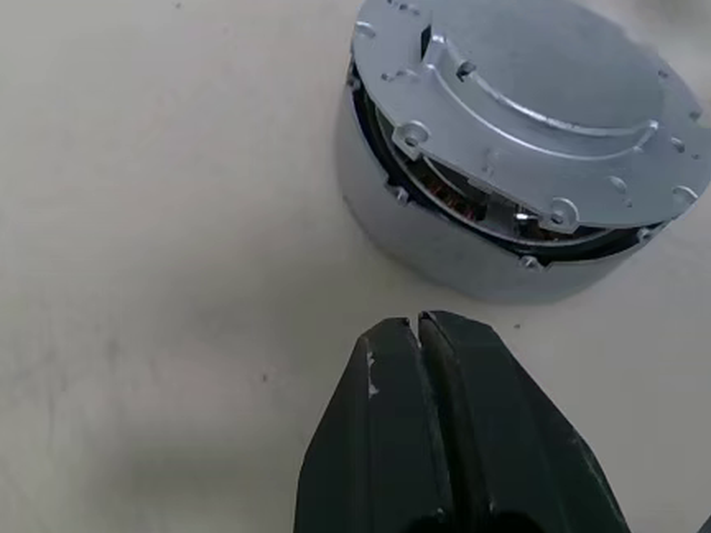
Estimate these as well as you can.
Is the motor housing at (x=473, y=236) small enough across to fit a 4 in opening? Yes.
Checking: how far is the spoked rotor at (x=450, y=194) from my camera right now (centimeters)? 14.1 cm.
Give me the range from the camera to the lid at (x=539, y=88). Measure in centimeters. 13.7 cm.
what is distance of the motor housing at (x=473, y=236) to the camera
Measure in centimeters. 14.3 cm.
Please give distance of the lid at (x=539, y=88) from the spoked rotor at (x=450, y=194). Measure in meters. 0.029 m.
